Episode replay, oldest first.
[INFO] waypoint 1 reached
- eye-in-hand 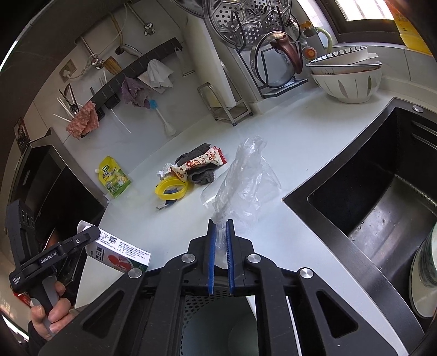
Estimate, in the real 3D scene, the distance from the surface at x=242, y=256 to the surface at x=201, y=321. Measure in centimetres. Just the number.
35.7
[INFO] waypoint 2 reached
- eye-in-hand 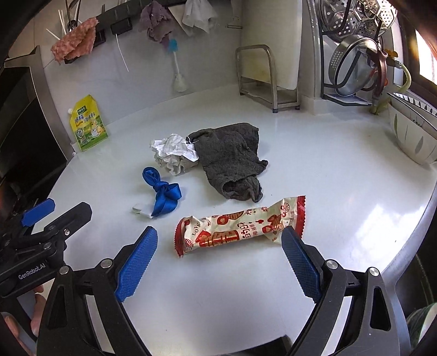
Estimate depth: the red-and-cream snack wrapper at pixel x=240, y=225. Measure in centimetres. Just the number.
13.4
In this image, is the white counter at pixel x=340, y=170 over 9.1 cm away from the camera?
Yes
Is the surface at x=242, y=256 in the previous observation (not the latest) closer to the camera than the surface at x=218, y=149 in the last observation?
Yes
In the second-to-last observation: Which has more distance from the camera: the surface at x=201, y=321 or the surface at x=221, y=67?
surface at x=221, y=67
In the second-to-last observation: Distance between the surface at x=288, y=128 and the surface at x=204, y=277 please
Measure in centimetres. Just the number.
35.6
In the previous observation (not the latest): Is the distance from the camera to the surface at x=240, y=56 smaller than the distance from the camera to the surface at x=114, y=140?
Yes
